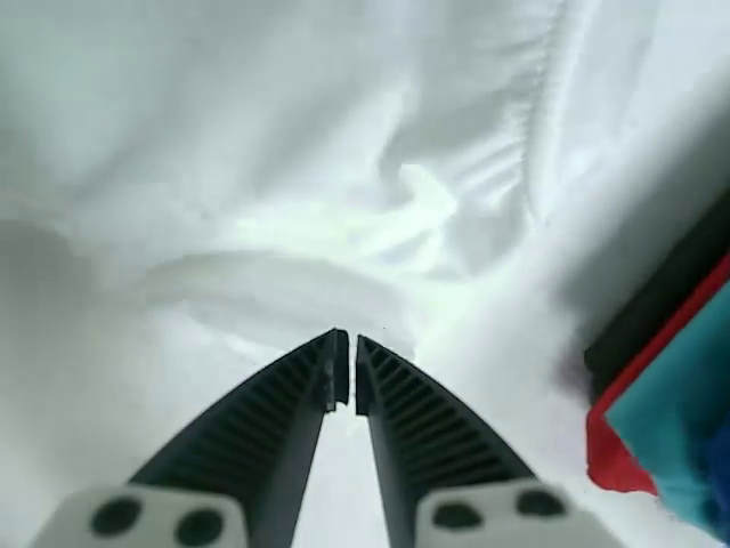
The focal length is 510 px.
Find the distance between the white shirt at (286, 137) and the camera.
Around 17.3 centimetres.
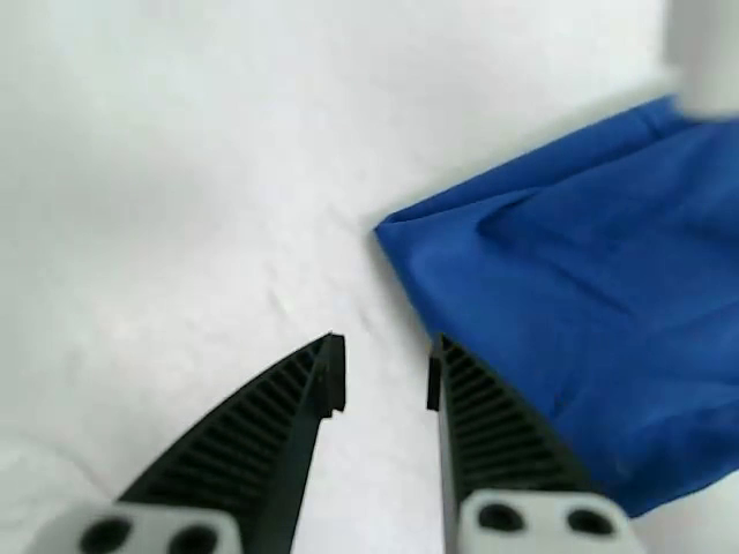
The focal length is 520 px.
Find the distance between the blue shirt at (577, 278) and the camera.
Around 21.4 centimetres.
